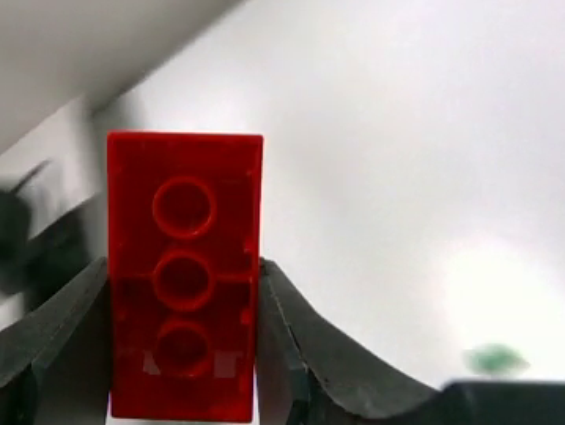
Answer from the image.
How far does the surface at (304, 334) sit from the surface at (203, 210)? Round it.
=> About 0.04 meters, straight-line.
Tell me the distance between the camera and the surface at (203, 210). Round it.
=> The camera is 0.13 meters from the surface at (203, 210).
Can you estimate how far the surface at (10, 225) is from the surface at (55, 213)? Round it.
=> About 0.19 meters.
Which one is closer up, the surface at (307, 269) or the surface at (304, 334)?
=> The surface at (304, 334) is closer.
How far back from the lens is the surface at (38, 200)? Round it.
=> Estimated at 0.54 meters.
